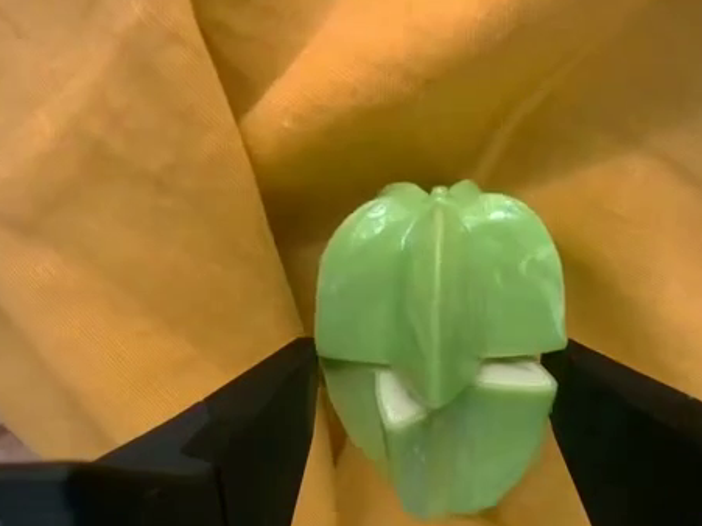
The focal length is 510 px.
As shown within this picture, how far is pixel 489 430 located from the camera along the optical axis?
92mm

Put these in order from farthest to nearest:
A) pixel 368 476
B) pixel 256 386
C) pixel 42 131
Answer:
pixel 368 476, pixel 42 131, pixel 256 386

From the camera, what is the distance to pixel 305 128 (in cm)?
10.0

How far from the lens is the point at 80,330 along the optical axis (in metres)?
0.121

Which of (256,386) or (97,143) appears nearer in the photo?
(256,386)

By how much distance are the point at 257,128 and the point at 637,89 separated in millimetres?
80

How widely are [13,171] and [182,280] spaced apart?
40 millimetres

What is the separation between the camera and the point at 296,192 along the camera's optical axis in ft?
0.365

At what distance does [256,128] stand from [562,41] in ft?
0.204

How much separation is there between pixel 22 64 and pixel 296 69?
0.053 m

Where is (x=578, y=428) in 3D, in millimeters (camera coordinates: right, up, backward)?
(40, -29, -85)

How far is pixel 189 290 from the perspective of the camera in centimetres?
11.7

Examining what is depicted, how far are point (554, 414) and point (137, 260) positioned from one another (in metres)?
0.094

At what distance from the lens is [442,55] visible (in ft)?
0.302

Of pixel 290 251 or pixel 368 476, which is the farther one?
pixel 368 476

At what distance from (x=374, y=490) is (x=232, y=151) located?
10.6 cm

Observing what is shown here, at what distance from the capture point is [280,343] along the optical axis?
12.1cm

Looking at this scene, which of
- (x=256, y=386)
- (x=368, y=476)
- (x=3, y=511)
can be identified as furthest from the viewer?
(x=368, y=476)

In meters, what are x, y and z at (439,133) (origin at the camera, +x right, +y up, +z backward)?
(0.019, 0.027, -0.106)

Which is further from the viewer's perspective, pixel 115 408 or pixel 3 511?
pixel 115 408

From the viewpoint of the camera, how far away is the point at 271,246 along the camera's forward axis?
0.367 feet

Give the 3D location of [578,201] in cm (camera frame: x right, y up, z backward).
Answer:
(5.3, 1.4, -11.5)

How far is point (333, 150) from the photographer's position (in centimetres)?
10.4
